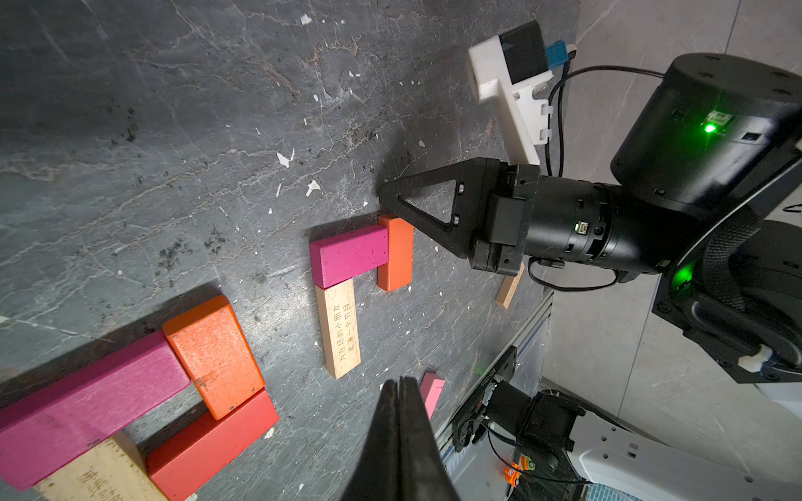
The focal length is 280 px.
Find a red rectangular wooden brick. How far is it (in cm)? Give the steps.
Pixel: (182, 465)
Edge pixels: (196, 420), (230, 462)
Span in the image = sqrt((230 - 196)**2 + (462 - 420)**2) = 54 px
Physical span ~ 3.1 cm
Depth = focal length * physical span / span in the image = 280 * 3.1 / 54 = 16.1 cm
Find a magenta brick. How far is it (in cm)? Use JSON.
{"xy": [123, 393], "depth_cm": 12.4}
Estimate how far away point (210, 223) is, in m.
0.145
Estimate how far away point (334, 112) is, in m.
0.180
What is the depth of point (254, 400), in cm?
16.8
